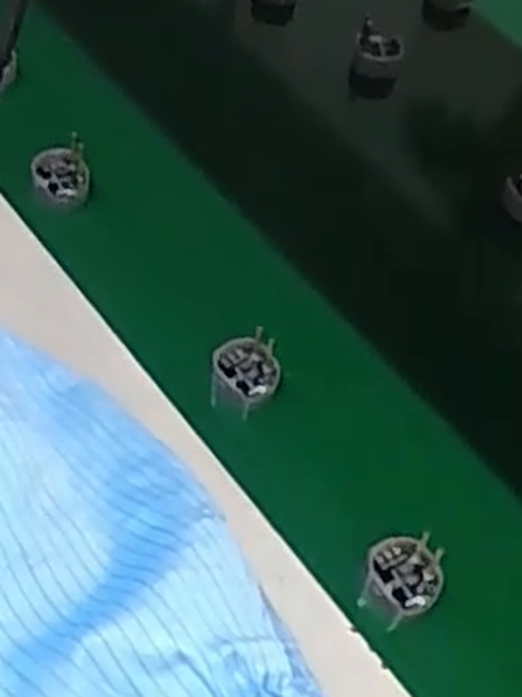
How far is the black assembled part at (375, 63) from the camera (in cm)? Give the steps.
Edges: (385, 31), (363, 97)
Real size ≈ 3.8 cm
Size in the image = √((385 - 363)² + (97 - 31)²) = 70 px
Focal length ≈ 1080 px
Distance = focal length · real size / size in the image = 1080 · 3.8 / 70 = 58.6 cm
